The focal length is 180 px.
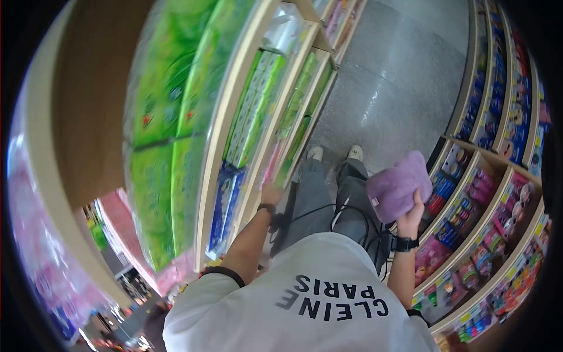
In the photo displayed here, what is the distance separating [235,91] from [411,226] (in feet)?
1.54

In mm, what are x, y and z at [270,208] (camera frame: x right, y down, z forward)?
(-38, 107, 545)

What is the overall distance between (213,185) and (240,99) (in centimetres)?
23.4

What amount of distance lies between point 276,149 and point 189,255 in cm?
52.4

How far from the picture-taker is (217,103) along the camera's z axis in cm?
26.0

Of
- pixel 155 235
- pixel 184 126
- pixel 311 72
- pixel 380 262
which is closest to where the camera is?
pixel 184 126

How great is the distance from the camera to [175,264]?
37.9 cm

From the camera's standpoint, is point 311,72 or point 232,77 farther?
point 311,72

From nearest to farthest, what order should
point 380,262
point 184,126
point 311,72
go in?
1. point 184,126
2. point 380,262
3. point 311,72

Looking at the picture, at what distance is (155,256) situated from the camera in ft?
0.94

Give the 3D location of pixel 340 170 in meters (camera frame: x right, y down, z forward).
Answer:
(0.373, -0.019, 1.131)

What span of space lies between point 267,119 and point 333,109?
0.80m

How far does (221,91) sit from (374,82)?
1.11m

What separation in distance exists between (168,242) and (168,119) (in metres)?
0.28

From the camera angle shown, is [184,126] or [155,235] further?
[155,235]

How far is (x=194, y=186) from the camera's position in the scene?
12.63 inches

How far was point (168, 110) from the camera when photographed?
18.7cm

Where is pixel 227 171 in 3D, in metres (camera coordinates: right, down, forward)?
(-0.163, -0.006, 0.517)

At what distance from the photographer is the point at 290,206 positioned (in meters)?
0.65

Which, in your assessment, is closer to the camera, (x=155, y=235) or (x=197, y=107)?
(x=197, y=107)

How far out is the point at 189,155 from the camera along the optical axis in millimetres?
271

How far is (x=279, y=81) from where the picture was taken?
0.43 metres

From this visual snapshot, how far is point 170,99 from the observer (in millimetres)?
180
